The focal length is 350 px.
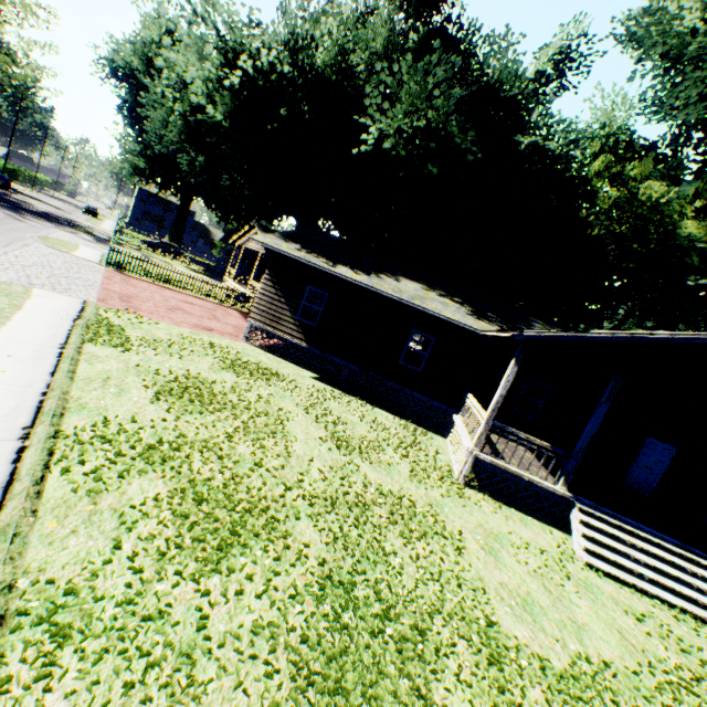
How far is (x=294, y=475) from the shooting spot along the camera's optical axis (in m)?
7.13

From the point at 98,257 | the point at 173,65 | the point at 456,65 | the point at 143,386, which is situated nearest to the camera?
the point at 143,386

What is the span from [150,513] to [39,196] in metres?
76.1

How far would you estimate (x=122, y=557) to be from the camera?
3.94 m

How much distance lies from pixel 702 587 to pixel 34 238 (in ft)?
103

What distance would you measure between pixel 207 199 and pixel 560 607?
6508 cm

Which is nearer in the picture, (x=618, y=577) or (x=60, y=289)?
(x=618, y=577)

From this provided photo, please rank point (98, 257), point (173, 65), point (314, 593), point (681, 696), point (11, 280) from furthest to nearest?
point (98, 257), point (173, 65), point (11, 280), point (681, 696), point (314, 593)

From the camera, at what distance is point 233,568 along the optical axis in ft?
14.3

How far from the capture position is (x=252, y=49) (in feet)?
48.9

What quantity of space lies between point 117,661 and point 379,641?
273 centimetres

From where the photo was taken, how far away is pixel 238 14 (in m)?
17.1

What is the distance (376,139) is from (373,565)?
2096cm

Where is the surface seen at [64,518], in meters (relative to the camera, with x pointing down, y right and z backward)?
(1.96, -3.42, -4.19)

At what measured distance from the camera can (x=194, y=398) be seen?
870 cm

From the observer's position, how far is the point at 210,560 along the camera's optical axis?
14.4ft

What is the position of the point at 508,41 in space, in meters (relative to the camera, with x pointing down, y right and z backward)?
(-20.44, 10.17, -23.16)

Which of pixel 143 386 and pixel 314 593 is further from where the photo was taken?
pixel 143 386

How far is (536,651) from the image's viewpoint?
16.7ft

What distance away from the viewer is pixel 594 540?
9758mm

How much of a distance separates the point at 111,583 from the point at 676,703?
7.91 meters

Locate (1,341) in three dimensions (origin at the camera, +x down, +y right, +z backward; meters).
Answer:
(-0.24, -7.34, -7.38)

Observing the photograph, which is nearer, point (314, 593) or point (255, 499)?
point (314, 593)
